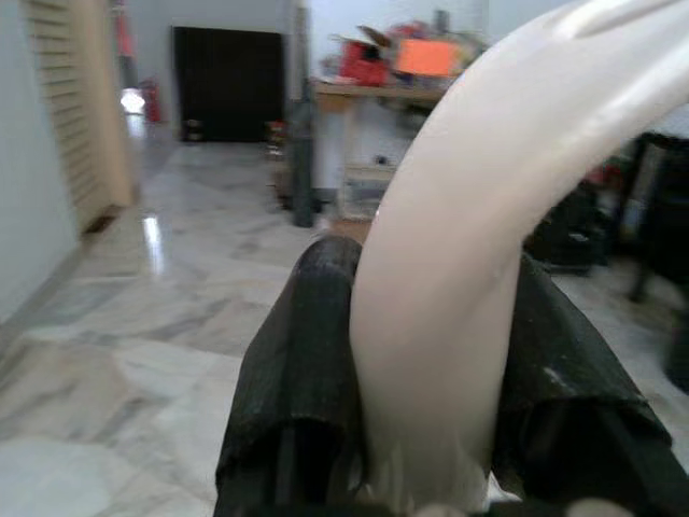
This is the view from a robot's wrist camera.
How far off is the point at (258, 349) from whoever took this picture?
Looks like 6 centimeters.
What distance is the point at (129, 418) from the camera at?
About 106 centimeters.
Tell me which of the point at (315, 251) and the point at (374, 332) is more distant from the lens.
The point at (315, 251).
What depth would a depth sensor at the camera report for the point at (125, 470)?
Its depth is about 94 centimeters.
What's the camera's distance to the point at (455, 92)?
Approximately 7 centimeters.
